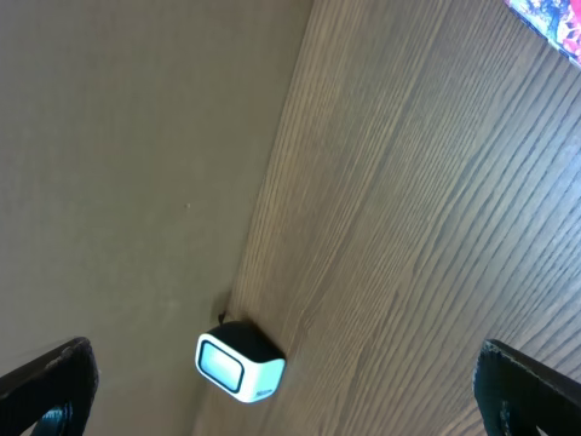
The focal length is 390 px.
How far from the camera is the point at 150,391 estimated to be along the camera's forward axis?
717mm

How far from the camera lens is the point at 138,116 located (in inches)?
16.24

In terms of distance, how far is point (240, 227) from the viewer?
61.6 centimetres

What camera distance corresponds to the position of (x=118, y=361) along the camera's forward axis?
2.006 ft

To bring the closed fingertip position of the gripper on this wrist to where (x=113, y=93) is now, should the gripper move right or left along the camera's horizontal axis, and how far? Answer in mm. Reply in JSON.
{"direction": "left", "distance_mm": 173}

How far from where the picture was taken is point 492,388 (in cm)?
8.9

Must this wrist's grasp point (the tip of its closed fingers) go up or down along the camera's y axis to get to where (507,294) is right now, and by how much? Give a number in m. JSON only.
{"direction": "down", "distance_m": 0.035}

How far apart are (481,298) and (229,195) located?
34.6 centimetres

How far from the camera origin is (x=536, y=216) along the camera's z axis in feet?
1.083

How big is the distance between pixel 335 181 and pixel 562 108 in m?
0.239

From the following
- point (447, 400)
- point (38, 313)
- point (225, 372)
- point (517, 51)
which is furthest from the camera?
point (225, 372)

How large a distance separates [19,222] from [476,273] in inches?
18.01

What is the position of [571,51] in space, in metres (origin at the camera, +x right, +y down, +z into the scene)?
(0.183, -0.108, 0.255)

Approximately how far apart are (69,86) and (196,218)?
0.788 feet

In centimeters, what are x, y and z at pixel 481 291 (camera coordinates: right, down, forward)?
(18.0, 6.9, 37.4)

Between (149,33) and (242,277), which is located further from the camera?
(242,277)

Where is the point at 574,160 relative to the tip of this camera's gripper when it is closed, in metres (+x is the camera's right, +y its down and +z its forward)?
(0.222, -0.079, 0.210)

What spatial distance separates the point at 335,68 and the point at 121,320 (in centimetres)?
45.5

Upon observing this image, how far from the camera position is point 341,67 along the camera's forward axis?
45.1cm

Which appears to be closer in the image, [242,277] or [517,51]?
[517,51]

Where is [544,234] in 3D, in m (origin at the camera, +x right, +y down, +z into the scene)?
(0.211, 0.014, 0.328)

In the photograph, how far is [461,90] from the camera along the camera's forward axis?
0.359 metres

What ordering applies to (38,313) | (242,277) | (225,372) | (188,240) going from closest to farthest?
(38,313) < (188,240) < (225,372) < (242,277)

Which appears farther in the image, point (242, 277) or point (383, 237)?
point (242, 277)

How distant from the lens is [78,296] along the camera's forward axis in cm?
49.5

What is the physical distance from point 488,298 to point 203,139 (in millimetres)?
357

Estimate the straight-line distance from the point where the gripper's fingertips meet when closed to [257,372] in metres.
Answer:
0.524
